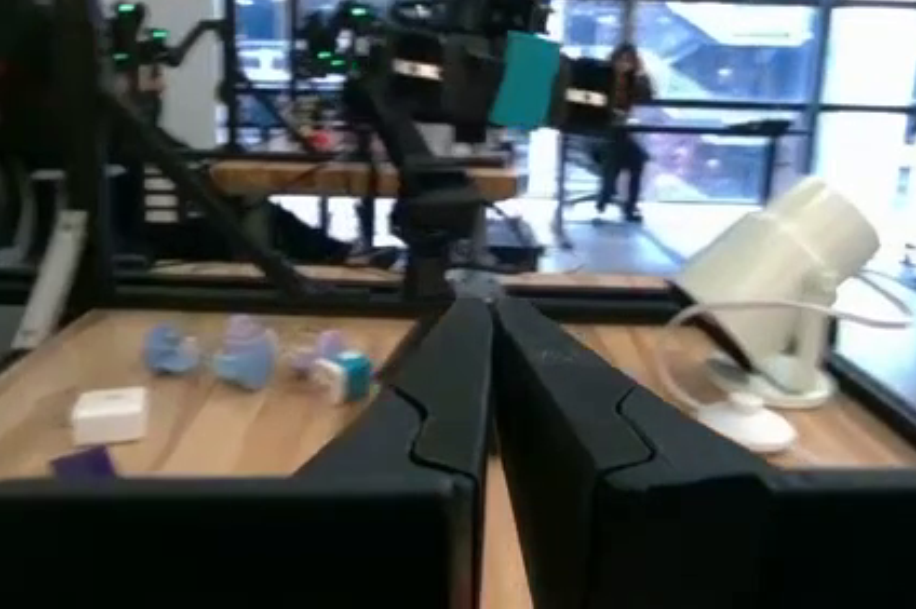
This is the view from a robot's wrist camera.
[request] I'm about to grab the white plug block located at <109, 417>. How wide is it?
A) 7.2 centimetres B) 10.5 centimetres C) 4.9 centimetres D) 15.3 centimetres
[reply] C
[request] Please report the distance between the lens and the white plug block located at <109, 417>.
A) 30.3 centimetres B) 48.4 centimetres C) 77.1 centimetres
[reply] B
